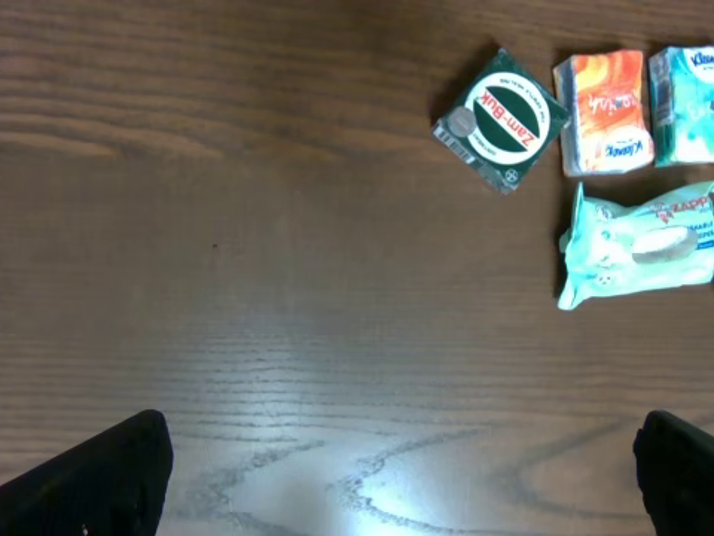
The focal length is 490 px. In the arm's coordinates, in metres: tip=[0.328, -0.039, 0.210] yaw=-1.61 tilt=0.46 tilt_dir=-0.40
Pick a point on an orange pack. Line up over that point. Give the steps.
Orange pack: pixel (598, 81)
Spot straight below the gripper: (337, 312)
Error right in the picture ~ 0.157 m
Error up in the picture ~ 0.146 m
Picture right, in the arm's axes = (cos(yaw), sin(yaw)) = (cos(-1.61), sin(-1.61)) = (-0.039, -0.999)
Picture up, in the arm's axes = (-sin(yaw), cos(yaw)) = (0.999, -0.039)
Move = error right * picture right + error up * picture up = 0.157 * (-0.039, -0.999) + 0.146 * (0.999, -0.039) = (0.140, -0.163) m
Target = tip + move = (0.328, -0.039) + (0.140, -0.163) = (0.468, -0.202) m
Distance to move = sqrt(0.140**2 + (-0.163)**2) = 0.215 m
Lined up already (within 0.02 m)? 0.215 >= 0.02, so no
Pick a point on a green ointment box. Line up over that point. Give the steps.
Green ointment box: pixel (500, 127)
Spot straight below the gripper: (337, 312)
Error right in the picture ~ 0.097 m
Error up in the picture ~ 0.116 m
Picture right, in the arm's axes = (cos(yaw), sin(yaw)) = (cos(-1.61), sin(-1.61)) = (-0.039, -0.999)
Picture up, in the arm's axes = (-sin(yaw), cos(yaw)) = (0.999, -0.039)
Move = error right * picture right + error up * picture up = 0.097 * (-0.039, -0.999) + 0.116 * (0.999, -0.039) = (0.112, -0.101) m
Target = tip + move = (0.328, -0.039) + (0.112, -0.101) = (0.440, -0.140) m
Distance to move = sqrt(0.112**2 + (-0.101)**2) = 0.151 m
Lined up already (within 0.02 m)? 0.151 >= 0.02, so no
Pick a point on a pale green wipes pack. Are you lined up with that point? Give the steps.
Pale green wipes pack: pixel (641, 247)
Spot straight below the gripper: (337, 312)
Error right in the picture ~ 0.186 m
Error up in the picture ~ 0.044 m
Picture right, in the arm's axes = (cos(yaw), sin(yaw)) = (cos(-1.61), sin(-1.61)) = (-0.039, -0.999)
Picture up, in the arm's axes = (-sin(yaw), cos(yaw)) = (0.999, -0.039)
Move = error right * picture right + error up * picture up = 0.186 * (-0.039, -0.999) + 0.044 * (0.999, -0.039) = (0.037, -0.188) m
Target = tip + move = (0.328, -0.039) + (0.037, -0.188) = (0.365, -0.227) m
Distance to move = sqrt(0.037**2 + (-0.188)**2) = 0.192 m
Lined up (within 0.02 m)? 0.192 >= 0.02, so no
